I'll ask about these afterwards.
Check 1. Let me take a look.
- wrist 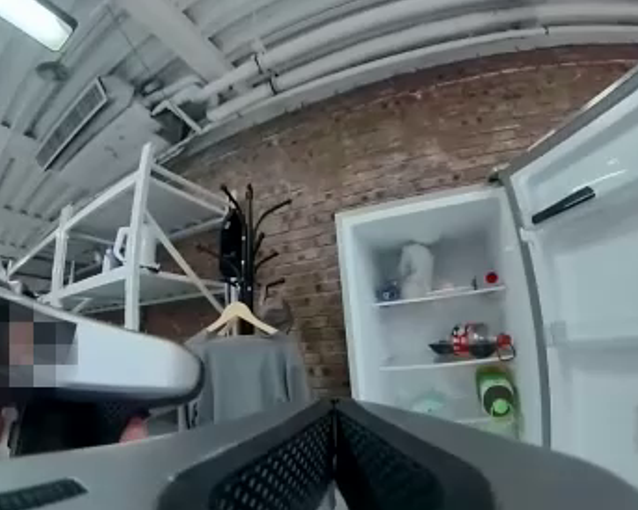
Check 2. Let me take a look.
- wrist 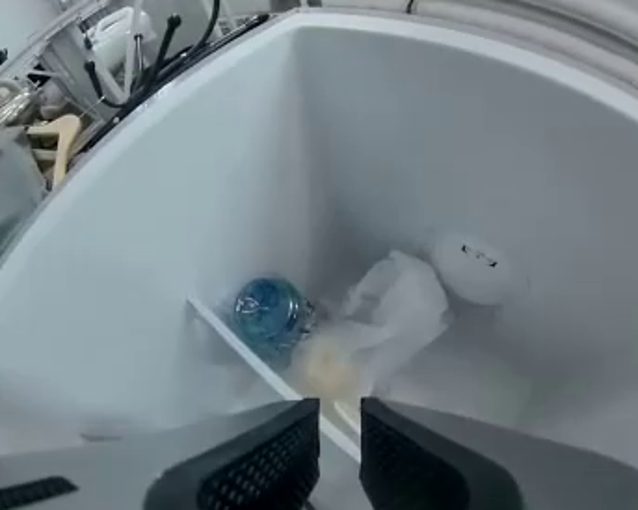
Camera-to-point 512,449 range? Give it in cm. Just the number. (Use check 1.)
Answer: 5.9
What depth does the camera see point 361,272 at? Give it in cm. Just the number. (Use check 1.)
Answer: 82.0
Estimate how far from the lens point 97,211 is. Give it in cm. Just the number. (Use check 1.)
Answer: 138.5
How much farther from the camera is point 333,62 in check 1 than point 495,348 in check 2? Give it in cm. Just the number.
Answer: 98.6
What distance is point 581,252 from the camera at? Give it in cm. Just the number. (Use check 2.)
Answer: 16.4
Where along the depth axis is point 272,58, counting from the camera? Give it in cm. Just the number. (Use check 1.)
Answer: 136.4
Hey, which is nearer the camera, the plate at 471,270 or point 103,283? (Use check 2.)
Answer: point 103,283
